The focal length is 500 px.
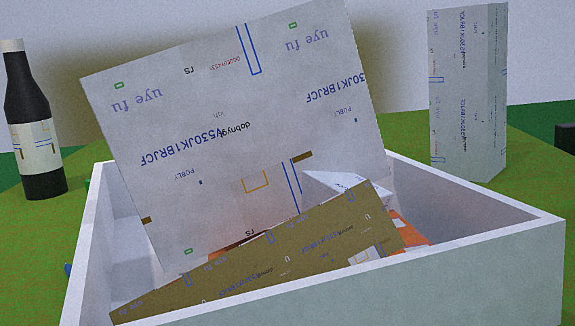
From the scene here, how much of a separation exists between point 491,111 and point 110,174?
0.466 m

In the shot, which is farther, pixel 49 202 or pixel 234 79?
pixel 49 202

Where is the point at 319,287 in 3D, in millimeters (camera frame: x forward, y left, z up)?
(268, -17, -67)

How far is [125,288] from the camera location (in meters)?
0.437

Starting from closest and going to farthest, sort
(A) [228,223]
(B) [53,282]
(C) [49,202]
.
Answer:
(A) [228,223]
(B) [53,282]
(C) [49,202]

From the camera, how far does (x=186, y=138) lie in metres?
0.392

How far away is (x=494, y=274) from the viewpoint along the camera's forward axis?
0.305m

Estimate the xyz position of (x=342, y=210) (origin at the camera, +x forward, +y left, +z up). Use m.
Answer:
(0.305, -0.033, -0.029)

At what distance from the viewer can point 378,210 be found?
1.000 ft

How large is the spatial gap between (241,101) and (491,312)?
0.767 feet

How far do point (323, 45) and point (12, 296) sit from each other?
13.96 inches

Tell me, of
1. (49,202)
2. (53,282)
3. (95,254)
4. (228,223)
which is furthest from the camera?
(49,202)

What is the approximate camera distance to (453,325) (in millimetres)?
304

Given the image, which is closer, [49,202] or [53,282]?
[53,282]

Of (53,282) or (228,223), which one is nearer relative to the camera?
(228,223)

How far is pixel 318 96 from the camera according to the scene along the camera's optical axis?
1.370 feet

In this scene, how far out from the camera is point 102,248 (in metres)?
0.421

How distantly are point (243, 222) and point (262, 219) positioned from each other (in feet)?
0.052

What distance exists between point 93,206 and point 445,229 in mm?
307

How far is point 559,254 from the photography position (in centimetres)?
31.9

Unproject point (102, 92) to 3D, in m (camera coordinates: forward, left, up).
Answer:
(0.367, 0.136, 0.052)

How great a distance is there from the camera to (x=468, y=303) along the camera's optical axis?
0.997ft

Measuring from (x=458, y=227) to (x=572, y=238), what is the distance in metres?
0.125
